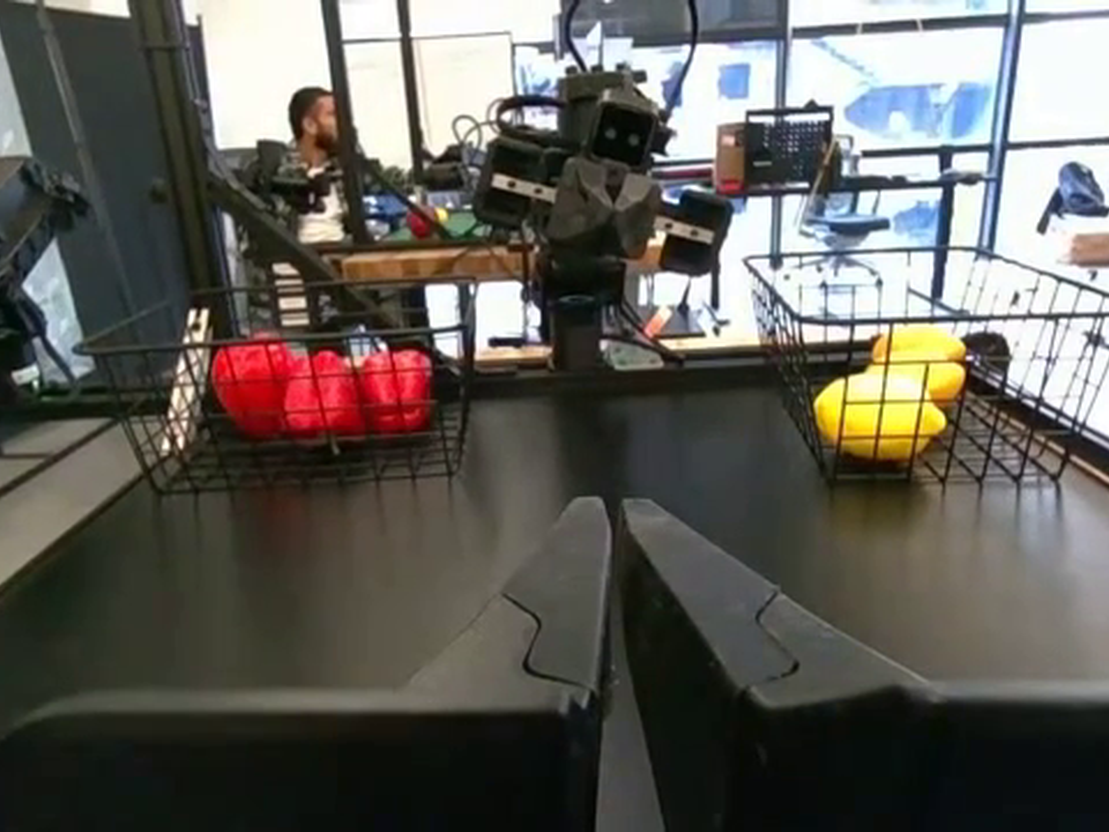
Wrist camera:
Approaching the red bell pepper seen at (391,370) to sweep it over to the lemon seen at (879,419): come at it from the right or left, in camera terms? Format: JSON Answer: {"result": "left"}
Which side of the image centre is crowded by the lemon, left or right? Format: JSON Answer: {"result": "right"}
